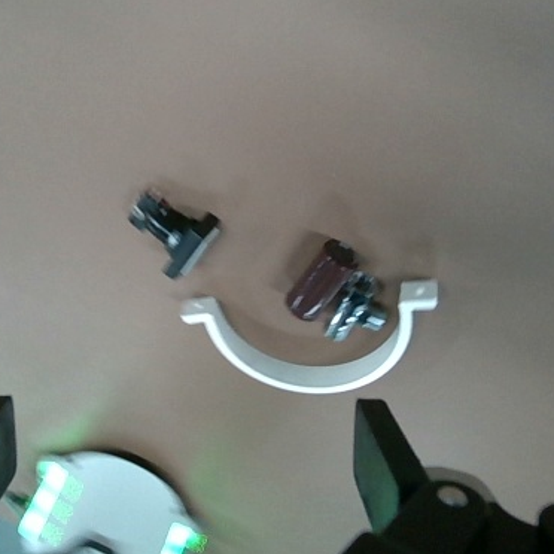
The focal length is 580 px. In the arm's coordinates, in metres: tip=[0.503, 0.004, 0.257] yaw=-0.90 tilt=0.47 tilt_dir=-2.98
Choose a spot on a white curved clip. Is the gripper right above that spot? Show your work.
White curved clip: at (419, 294)
Where the gripper would land: (296, 122)
Error right in the image: about 0.095 m
Error up in the image: about -0.117 m
Image right, in the arm's axes = (cos(yaw), sin(yaw)) = (cos(-0.90), sin(-0.90)) = (0.622, -0.783)
Image up, in the arm's axes = (-sin(yaw), cos(yaw)) = (0.783, 0.622)
Move = error right * image right + error up * image up = 0.095 * (0.622, -0.783) + (-0.117) * (0.783, 0.622) = (-0.033, -0.147) m
Goal = tip + move = (0.503, 0.004) + (-0.033, -0.147) = (0.470, -0.143) m
Length of the move = sqrt((-0.033)^2 + (-0.147)^2) = 0.151 m
Lined up (within 0.02 m)? 0.151 >= 0.02, so no
